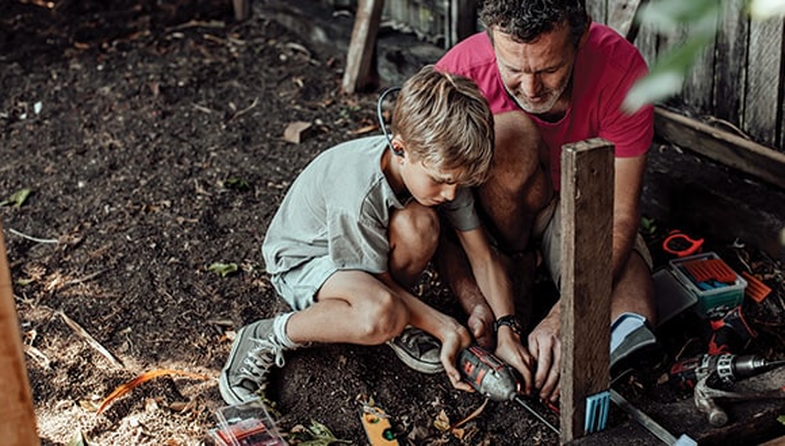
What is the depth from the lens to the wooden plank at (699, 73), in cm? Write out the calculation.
Opposite edges: (712, 38), (709, 112)
Actual size across the view ≈ 28.4 cm
Size in the image = sqrt((712 - 709)^2 + (112 - 38)^2) = 74 px
Focal length ≈ 980 px
Depth = focal length * actual size / size in the image = 980 * 28.4 / 74 = 376.1 cm
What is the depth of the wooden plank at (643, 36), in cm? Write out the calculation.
Opposite edges: (636, 7), (654, 61)
Actual size across the view ≈ 22.7 cm
Size in the image = sqrt((654 - 636)^2 + (61 - 7)^2) = 57 px
Depth = focal length * actual size / size in the image = 980 * 22.7 / 57 = 390.3 cm
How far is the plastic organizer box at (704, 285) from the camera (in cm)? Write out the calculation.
Opposite edges: (670, 262), (742, 303)
Actual size across the view ≈ 27.0 cm
Size in the image = sqrt((742 - 670)^2 + (303 - 262)^2) = 83 px
Depth = focal length * actual size / size in the image = 980 * 27.0 / 83 = 318.8 cm
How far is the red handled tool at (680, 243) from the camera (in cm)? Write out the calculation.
Opposite edges: (664, 238), (700, 250)
Actual size across the view ≈ 13.5 cm
Size in the image = sqrt((700 - 664)^2 + (250 - 238)^2) = 38 px
Depth = focal length * actual size / size in the image = 980 * 13.5 / 38 = 348.2 cm
